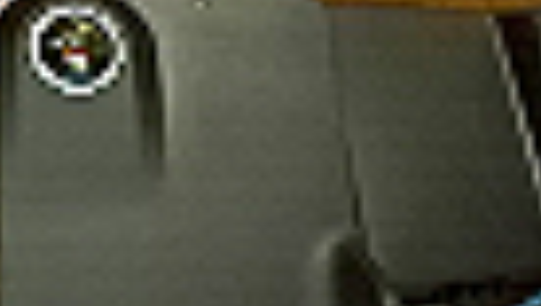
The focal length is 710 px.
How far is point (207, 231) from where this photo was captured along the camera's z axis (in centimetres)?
46.3

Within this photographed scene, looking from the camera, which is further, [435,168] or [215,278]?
[435,168]

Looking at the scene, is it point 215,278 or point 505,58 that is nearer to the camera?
point 215,278

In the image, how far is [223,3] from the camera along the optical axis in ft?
1.68

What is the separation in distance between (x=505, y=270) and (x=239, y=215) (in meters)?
0.22

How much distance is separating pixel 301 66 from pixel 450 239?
0.573 feet

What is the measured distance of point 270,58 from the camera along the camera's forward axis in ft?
1.67

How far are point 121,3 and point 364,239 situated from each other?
22.3 cm

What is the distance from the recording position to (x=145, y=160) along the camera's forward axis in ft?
1.54

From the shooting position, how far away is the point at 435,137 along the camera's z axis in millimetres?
566

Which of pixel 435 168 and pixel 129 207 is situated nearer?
pixel 129 207

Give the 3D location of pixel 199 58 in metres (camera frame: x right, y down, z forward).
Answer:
(-0.045, -0.063, 0.497)

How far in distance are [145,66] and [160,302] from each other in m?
0.15

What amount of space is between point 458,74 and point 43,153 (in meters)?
0.33

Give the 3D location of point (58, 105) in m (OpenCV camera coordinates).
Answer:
(-0.126, -0.028, 0.465)

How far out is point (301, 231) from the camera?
0.47 metres

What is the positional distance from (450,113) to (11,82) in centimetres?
32.4

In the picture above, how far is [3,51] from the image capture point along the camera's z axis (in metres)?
0.46

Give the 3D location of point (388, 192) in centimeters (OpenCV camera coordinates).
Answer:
(9.0, 3.0, 53.6)

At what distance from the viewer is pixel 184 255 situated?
17.98 inches

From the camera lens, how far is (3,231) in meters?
0.44
